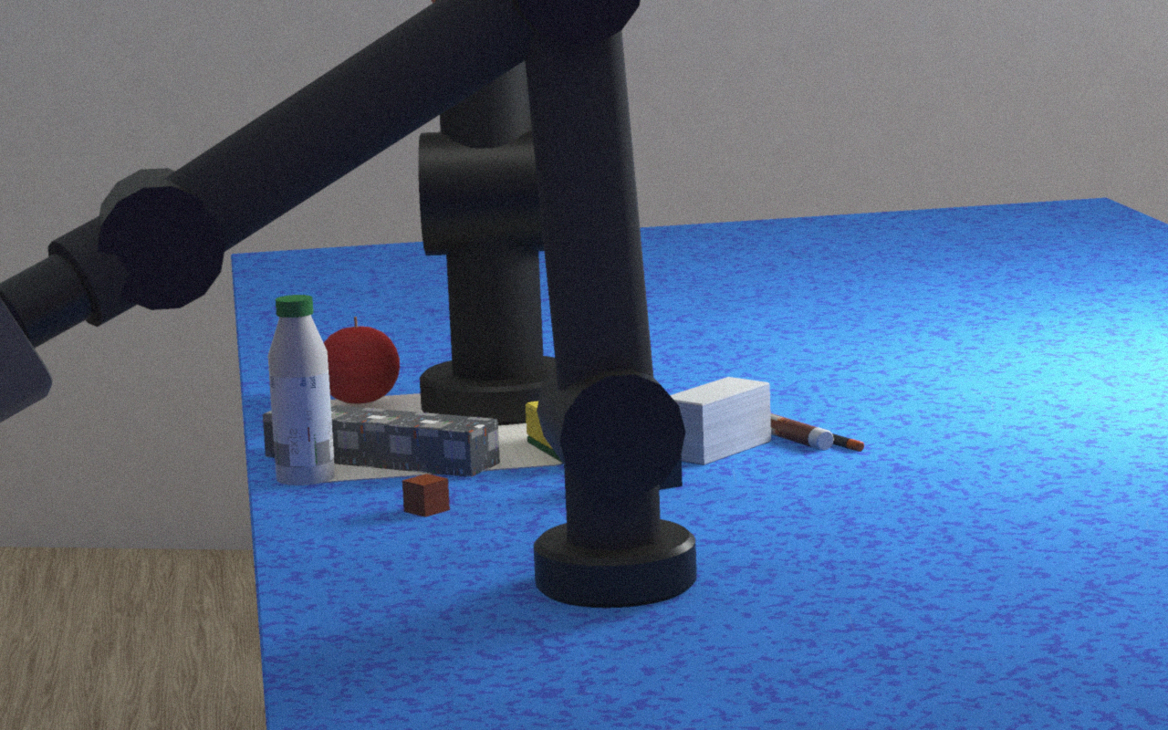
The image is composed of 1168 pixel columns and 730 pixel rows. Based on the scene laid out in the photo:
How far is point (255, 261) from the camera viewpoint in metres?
3.182

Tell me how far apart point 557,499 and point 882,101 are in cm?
267.6

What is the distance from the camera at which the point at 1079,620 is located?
1715mm

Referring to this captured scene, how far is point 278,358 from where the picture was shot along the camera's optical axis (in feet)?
6.926

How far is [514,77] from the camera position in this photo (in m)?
2.294

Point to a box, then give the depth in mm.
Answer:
(408, 441), 2153 mm

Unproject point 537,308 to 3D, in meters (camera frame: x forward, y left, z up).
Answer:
(2.332, 0.042, 0.050)

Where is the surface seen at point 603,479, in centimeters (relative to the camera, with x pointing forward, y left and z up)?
(176.6, -1.3, -7.7)

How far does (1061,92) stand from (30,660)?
2019 millimetres

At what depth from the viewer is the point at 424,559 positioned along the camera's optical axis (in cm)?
191.2

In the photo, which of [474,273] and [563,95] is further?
[474,273]

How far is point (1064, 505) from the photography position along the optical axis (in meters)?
1.982

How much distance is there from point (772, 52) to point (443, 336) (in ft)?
6.760

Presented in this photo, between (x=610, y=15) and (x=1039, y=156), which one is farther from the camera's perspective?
(x=1039, y=156)

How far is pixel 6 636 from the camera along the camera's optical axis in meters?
4.558

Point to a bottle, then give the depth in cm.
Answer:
(300, 396), 211.4 cm

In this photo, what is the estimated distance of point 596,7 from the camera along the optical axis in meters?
1.700

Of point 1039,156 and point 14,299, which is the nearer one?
point 14,299

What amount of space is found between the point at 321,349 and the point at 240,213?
1.150 feet
